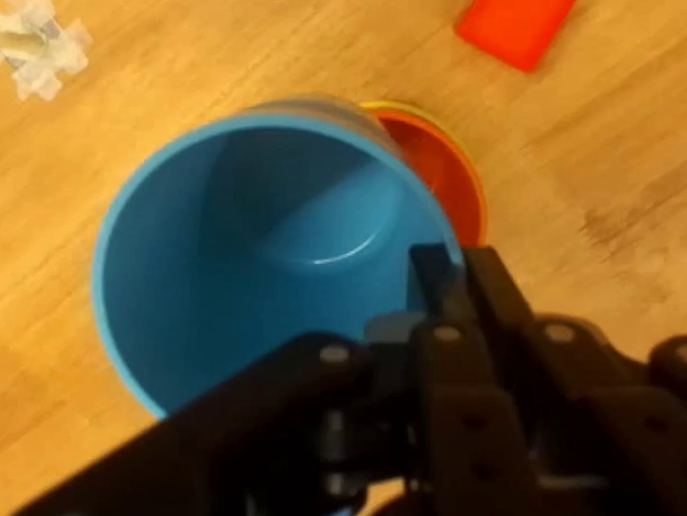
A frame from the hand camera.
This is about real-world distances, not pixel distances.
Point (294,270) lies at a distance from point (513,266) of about 176mm.
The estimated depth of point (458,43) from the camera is 363mm.
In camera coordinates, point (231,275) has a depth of 234mm.
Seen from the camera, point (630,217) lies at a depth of 383mm.
